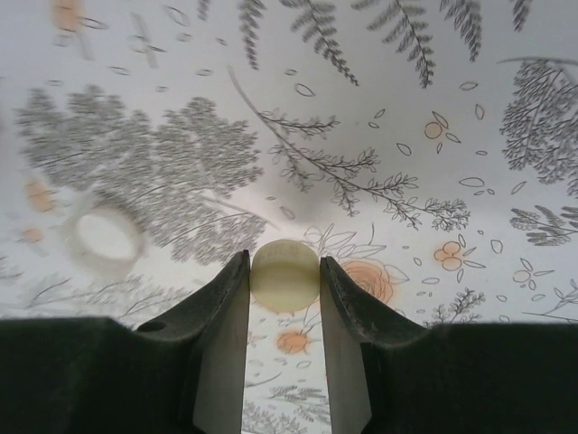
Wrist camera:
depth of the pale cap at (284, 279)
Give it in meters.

0.139

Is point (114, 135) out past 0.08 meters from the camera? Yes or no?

Yes

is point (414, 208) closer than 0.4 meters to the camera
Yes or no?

Yes

